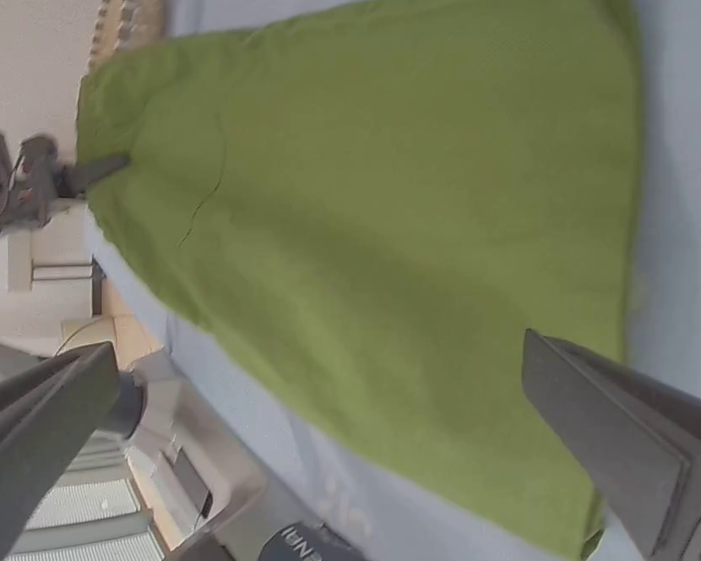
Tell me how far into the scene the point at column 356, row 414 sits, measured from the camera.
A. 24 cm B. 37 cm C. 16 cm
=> A
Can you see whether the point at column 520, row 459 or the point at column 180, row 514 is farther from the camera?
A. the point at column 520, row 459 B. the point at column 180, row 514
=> B
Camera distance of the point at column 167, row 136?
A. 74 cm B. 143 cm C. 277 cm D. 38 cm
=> D
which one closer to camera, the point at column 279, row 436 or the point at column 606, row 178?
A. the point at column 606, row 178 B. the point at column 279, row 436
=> A
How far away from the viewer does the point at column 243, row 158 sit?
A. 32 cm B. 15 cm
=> A
